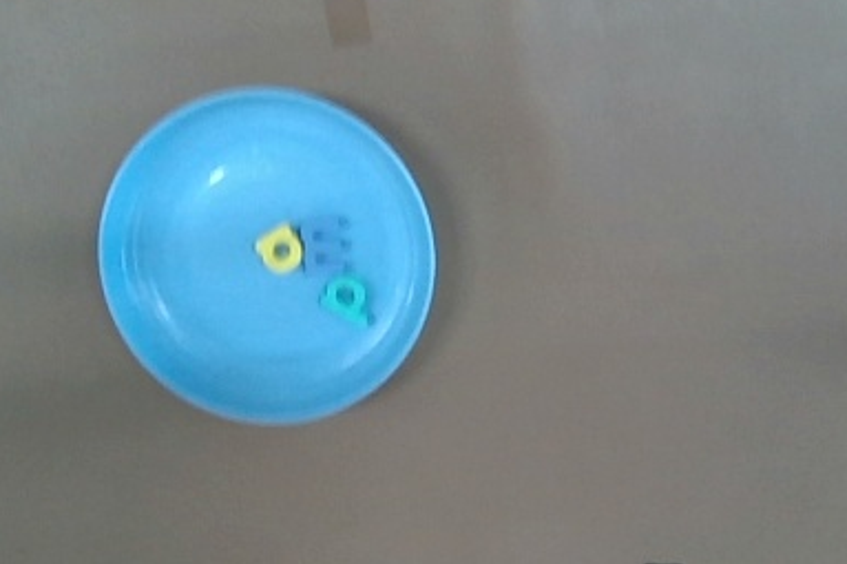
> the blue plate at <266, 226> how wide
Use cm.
19.7 centimeters
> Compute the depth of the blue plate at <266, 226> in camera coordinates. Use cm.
51.7 centimeters
